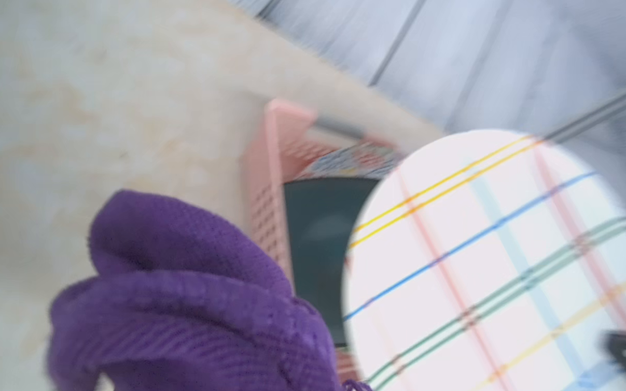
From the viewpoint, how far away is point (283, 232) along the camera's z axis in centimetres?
32.6

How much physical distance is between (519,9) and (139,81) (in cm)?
57.1

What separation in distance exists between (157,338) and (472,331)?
0.258m

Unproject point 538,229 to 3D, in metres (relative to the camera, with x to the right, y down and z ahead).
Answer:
(0.175, 0.026, 0.281)

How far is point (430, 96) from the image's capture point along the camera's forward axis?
718mm

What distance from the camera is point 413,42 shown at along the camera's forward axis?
0.621m

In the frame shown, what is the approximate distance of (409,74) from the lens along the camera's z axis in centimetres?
67.2

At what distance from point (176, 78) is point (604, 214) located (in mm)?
429

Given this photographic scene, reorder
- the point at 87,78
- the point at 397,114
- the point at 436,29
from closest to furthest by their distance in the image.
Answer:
the point at 87,78
the point at 436,29
the point at 397,114

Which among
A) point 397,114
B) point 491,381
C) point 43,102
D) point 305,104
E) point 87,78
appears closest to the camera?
point 491,381

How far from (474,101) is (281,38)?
0.412 metres

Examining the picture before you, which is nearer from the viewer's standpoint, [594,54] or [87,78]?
[87,78]

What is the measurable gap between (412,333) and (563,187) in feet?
0.543

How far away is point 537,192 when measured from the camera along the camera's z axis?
0.942 feet

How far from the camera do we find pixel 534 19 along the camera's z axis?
1.988 feet

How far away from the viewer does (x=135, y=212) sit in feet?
0.252

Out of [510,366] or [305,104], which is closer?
[510,366]

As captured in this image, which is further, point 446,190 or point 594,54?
point 594,54

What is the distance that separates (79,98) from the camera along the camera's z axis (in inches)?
12.91

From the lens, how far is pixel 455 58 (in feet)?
2.143

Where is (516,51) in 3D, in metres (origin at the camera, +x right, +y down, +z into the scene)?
(0.348, -0.228, 0.649)

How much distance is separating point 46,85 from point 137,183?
0.111 meters

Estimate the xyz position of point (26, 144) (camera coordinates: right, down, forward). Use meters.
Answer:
(-0.241, -0.039, 0.285)
